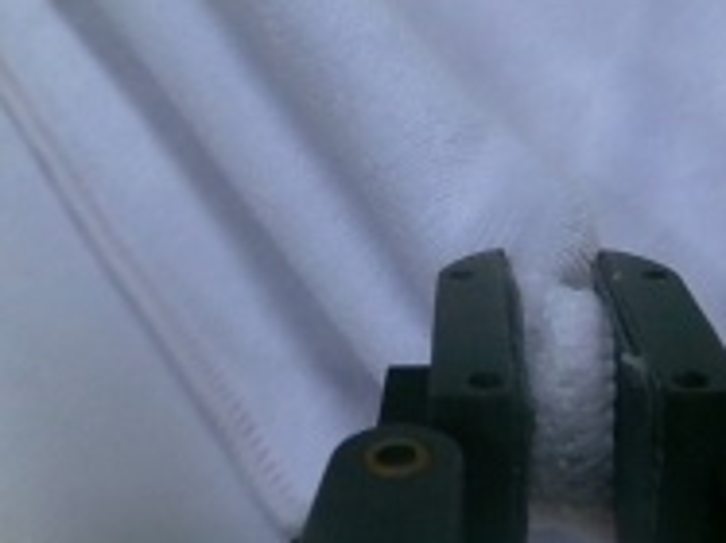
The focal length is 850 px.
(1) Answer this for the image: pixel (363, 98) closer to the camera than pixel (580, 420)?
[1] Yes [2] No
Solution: [2] No
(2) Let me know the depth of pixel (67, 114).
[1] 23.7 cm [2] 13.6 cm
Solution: [1] 23.7 cm
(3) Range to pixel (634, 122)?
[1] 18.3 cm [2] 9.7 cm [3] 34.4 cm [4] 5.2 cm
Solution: [1] 18.3 cm
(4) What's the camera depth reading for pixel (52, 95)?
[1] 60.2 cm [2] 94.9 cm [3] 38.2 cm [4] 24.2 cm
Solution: [4] 24.2 cm
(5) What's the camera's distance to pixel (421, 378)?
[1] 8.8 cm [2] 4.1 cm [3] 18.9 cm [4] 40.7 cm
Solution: [1] 8.8 cm
